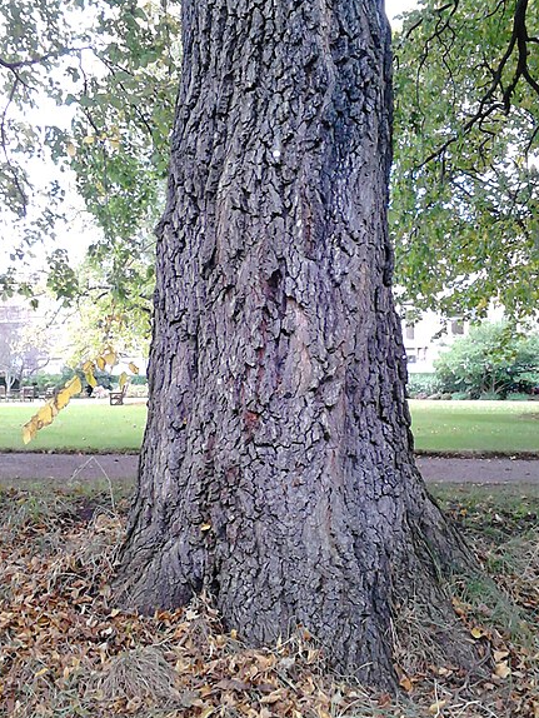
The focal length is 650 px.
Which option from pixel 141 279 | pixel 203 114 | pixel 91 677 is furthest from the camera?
pixel 141 279

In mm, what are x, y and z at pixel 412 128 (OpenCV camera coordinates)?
(1573, -2545, 7196)

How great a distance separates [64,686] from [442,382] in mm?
29462

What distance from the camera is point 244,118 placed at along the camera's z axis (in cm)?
277

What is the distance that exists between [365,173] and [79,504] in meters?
3.09

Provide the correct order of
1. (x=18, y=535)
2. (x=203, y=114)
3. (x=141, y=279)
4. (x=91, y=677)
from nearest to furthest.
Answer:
(x=91, y=677) < (x=203, y=114) < (x=18, y=535) < (x=141, y=279)

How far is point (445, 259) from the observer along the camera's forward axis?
1015 centimetres

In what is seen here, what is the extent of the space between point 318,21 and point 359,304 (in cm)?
120

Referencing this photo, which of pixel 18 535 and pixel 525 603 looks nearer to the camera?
pixel 525 603

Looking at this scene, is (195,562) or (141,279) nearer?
(195,562)

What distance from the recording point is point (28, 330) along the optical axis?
101 ft

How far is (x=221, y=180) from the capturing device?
2.81 metres

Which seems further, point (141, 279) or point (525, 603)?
point (141, 279)

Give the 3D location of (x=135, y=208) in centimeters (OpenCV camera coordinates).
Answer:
(-151, -170, 737)

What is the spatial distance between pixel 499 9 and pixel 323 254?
5.75 m

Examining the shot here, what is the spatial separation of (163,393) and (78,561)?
0.99 m

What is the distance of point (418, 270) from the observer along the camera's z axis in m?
8.13

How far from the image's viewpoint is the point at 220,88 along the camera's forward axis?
2892 mm

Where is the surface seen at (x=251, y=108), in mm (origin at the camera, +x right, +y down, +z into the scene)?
(-74, -1059, 2758)

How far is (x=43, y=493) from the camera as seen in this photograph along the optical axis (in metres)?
4.93

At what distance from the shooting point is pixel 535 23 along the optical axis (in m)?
7.58

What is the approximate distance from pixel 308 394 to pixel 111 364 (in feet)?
4.13

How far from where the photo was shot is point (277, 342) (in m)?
2.62
